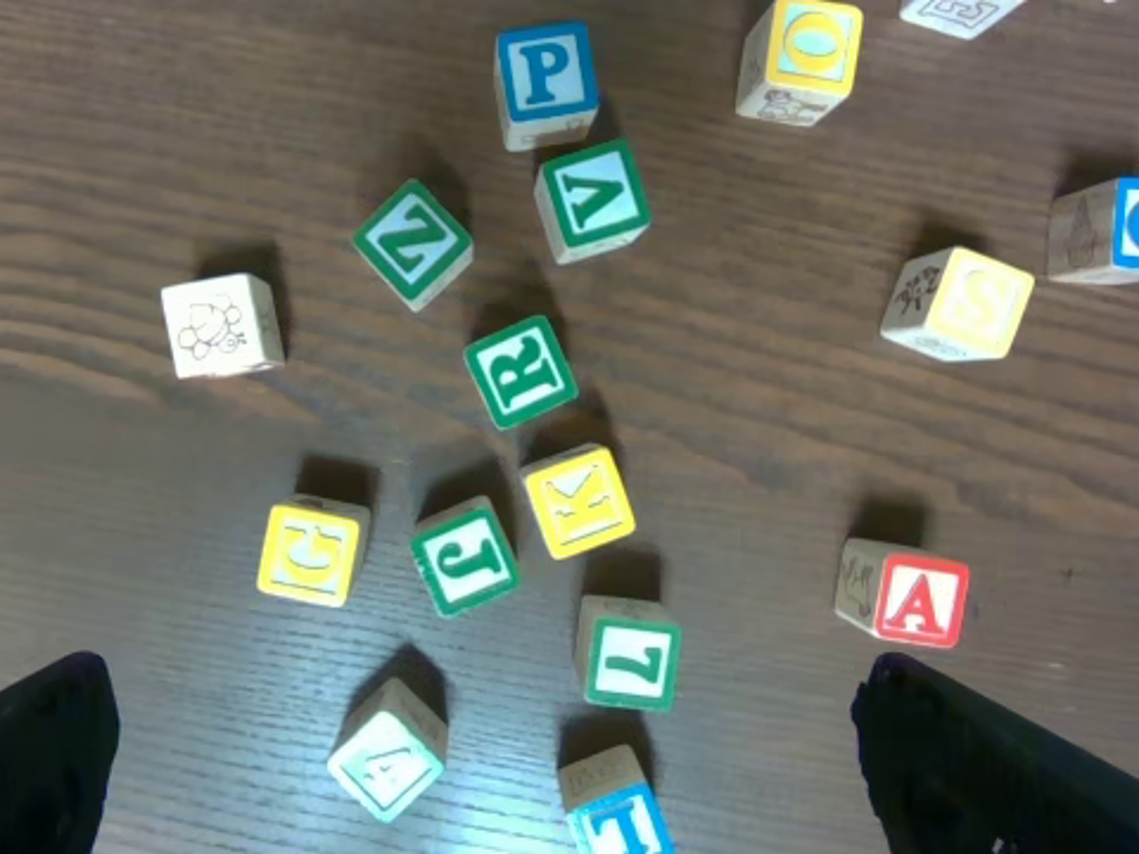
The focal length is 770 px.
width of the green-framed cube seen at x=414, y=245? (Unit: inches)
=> I'd put it at 1.3 in.
